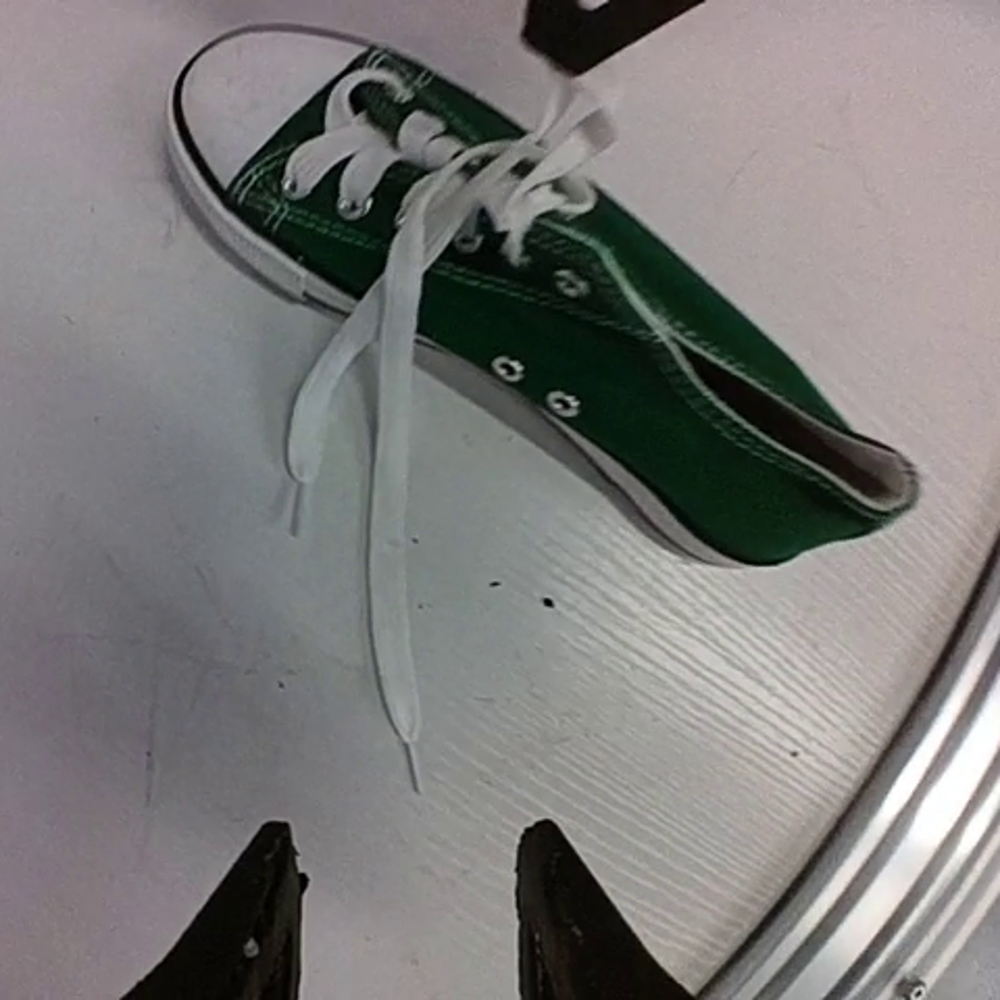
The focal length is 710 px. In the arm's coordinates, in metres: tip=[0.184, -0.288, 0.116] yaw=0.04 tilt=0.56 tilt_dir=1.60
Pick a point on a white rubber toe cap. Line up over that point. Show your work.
White rubber toe cap: pixel (257, 73)
Where the gripper would land: (417, 698)
Error right in the image ≈ -0.050 m
Error up in the image ≈ 0.193 m
Image right, in the arm's axes = (cos(yaw), sin(yaw)) = (cos(0.04), sin(0.04)) = (0.999, 0.040)
Image up, in the arm's axes = (-sin(yaw), cos(yaw)) = (-0.040, 0.999)
Move = error right × image right + error up × image up = -0.050 × (0.999, 0.040) + 0.193 × (-0.040, 0.999) = (-0.058, 0.191) m
Goal = tip + move = (0.184, -0.288) + (-0.058, 0.191) = (0.126, -0.097) m
Distance to move = √((-0.058)² + 0.191²) = 0.200 m
Lined up before moving (within 0.02 m)? 0.200 ≥ 0.02, so no
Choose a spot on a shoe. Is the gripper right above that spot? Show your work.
Shoe: pixel (344, 171)
Where the gripper would land: (417, 698)
Error right in the image ≈ -0.020 m
Error up in the image ≈ 0.150 m
Image right, in the arm's axes = (cos(yaw), sin(yaw)) = (cos(0.04), sin(0.04)) = (0.999, 0.040)
Image up, in the arm's axes = (-sin(yaw), cos(yaw)) = (-0.040, 0.999)
Move = error right × image right + error up × image up = -0.020 × (0.999, 0.040) + 0.150 × (-0.040, 0.999) = (-0.026, 0.149) m
Goal = tip + move = (0.184, -0.288) + (-0.026, 0.149) = (0.158, -0.139) m
Distance to move = √((-0.026)² + 0.149²) = 0.151 m
Lined up (within 0.02 m)? 0.151 ≥ 0.02, so no
